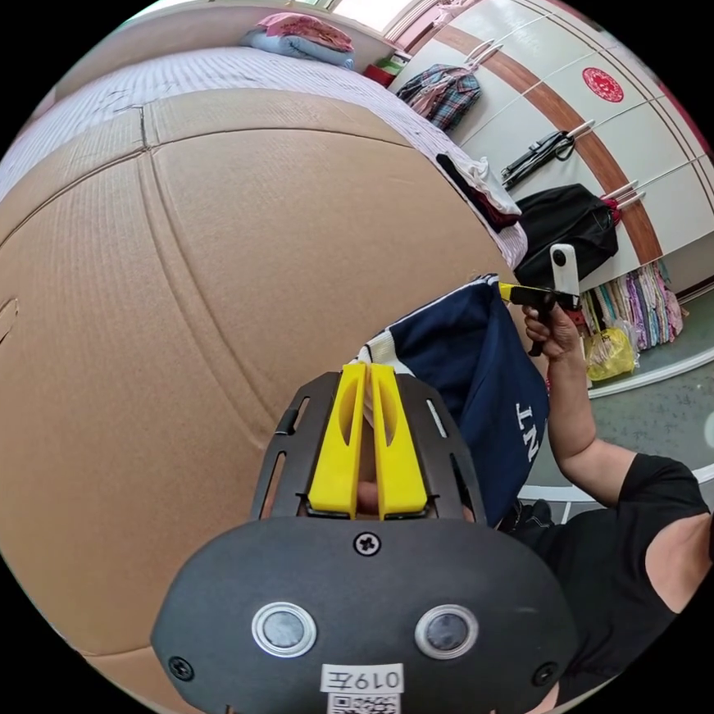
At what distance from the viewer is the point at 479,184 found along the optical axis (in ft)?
2.120

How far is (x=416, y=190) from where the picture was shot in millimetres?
465

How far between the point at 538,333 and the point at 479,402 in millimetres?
216

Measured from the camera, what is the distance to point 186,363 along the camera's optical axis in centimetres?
17.0

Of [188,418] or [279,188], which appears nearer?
[188,418]

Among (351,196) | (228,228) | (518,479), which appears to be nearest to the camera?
(228,228)

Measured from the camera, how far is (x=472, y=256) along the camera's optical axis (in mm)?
494

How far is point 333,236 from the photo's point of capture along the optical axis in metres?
0.289

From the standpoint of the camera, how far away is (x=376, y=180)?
395 millimetres

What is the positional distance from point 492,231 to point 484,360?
2.305 feet

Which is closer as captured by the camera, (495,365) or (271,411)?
(271,411)

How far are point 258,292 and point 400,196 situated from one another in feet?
1.269

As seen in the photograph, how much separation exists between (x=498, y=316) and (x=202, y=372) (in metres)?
0.420

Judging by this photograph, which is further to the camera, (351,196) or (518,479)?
(351,196)

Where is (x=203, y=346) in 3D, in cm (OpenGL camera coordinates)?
(-13.8, 1.0, -18.1)

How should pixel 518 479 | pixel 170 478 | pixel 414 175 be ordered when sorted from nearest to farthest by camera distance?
pixel 170 478 → pixel 518 479 → pixel 414 175

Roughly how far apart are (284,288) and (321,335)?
6.5 centimetres

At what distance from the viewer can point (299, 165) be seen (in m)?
0.305

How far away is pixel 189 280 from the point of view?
0.186 meters

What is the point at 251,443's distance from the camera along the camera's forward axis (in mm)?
180

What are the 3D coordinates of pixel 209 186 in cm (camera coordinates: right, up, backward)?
(-19.5, 22.6, -21.8)

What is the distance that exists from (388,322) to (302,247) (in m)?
0.142

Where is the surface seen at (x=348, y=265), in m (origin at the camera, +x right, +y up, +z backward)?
(-0.011, 0.119, -0.286)
